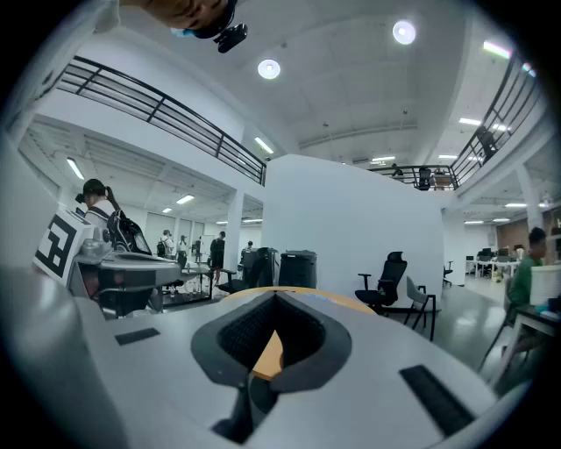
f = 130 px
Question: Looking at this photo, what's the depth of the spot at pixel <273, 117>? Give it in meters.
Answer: Close to 3.507 meters.

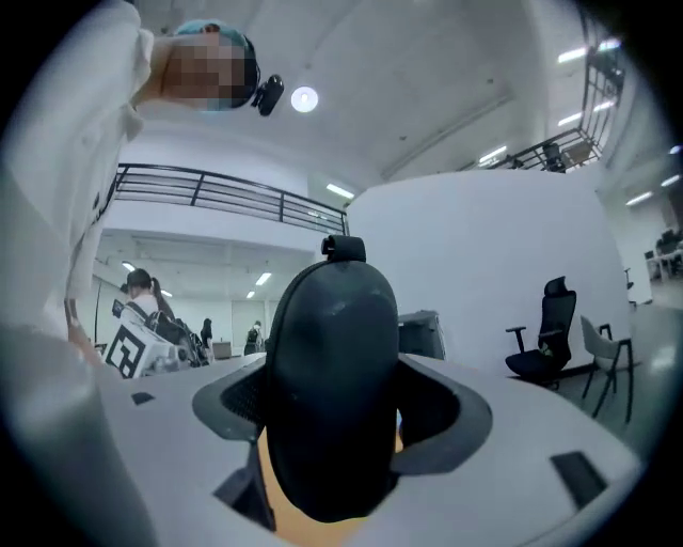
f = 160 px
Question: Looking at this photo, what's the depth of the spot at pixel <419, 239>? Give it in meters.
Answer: Close to 2.028 meters.

